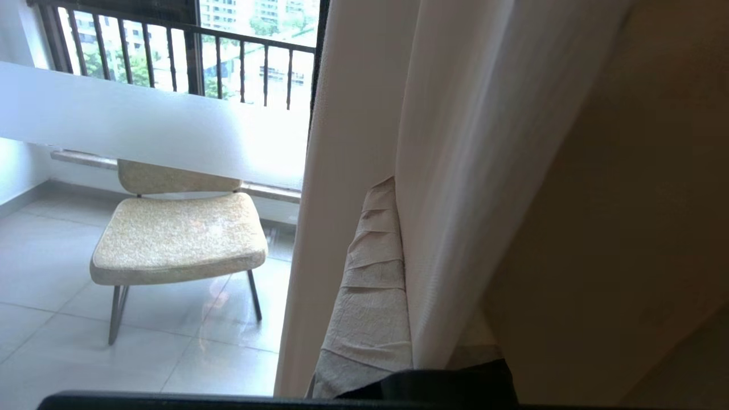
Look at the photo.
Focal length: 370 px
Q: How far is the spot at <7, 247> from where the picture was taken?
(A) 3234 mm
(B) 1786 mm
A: B
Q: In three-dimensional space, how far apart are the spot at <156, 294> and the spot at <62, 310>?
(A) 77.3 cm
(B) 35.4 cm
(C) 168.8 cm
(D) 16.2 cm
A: B
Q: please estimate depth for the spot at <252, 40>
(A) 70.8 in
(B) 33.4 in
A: A
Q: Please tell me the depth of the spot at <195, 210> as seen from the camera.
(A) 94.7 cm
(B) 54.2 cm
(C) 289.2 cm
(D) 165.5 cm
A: D
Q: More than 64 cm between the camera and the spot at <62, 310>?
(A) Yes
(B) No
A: A
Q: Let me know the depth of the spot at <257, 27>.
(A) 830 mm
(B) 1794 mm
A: B
